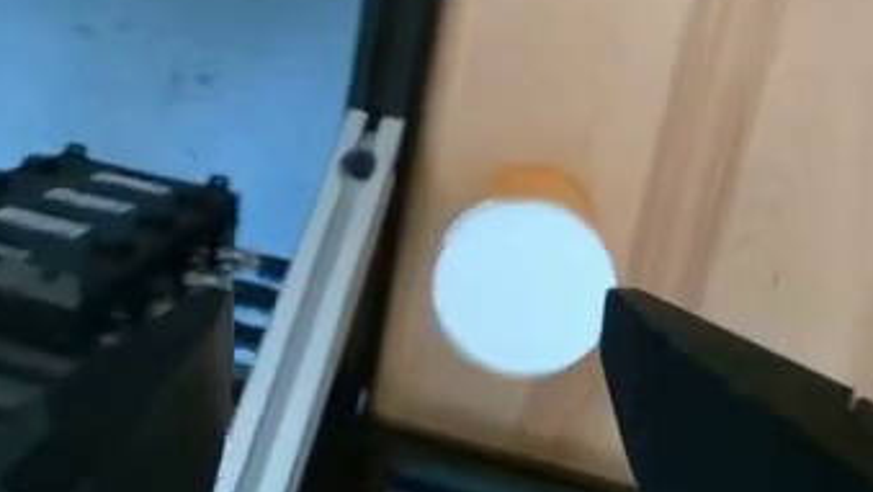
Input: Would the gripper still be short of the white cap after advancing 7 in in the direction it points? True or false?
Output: False.
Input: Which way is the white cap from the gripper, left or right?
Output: Right.
